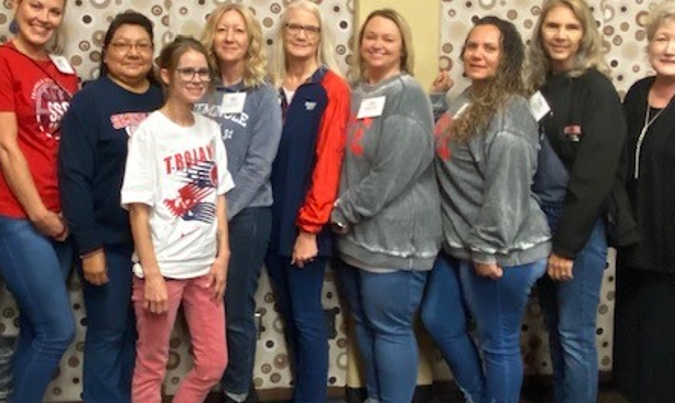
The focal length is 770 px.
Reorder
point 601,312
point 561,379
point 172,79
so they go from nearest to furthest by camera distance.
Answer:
point 172,79, point 561,379, point 601,312

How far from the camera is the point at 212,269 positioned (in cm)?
247

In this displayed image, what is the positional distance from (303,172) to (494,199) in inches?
25.2

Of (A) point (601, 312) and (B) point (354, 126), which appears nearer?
(B) point (354, 126)

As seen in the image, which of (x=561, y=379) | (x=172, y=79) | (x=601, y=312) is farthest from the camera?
(x=601, y=312)

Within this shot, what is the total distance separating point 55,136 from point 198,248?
582mm

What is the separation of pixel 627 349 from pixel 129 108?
1889 mm

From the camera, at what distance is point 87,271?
2395 mm

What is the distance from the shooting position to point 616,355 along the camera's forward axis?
2.85 meters

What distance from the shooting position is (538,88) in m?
2.67

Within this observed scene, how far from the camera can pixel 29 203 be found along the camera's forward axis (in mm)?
2320

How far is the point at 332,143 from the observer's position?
2625 millimetres

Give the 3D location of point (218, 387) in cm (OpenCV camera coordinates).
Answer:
(-48, 74, 307)

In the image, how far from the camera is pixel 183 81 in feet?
7.58

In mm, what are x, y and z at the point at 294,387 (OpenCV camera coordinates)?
(-179, 763, 3177)

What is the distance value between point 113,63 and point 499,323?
1.54m

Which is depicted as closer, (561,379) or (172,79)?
(172,79)

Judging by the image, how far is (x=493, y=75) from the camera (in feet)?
8.38

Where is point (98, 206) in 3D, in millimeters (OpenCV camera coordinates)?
(-757, 14, 2402)

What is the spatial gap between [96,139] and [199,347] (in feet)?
2.44

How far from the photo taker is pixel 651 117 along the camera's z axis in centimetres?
262

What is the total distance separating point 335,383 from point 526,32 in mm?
1643

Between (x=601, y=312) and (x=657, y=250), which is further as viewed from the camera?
(x=601, y=312)
